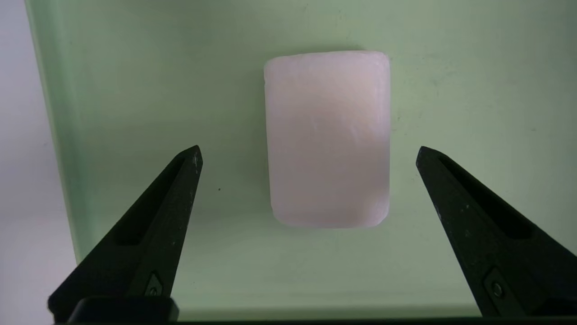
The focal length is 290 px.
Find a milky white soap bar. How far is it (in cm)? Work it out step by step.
Location: (327, 136)
Opposite edges: (326, 52), (328, 228)
Size in pixels = √((328 − 326)² + (228 − 52)²) = 176 px
Real size ≈ 8.5 cm
Depth = focal length × real size / size in pixels = 290 × 8.5 / 176 = 14.0 cm
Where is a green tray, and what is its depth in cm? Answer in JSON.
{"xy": [112, 90], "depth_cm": 17.0}
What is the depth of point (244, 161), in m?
0.171
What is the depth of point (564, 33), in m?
0.149
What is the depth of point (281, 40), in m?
0.159
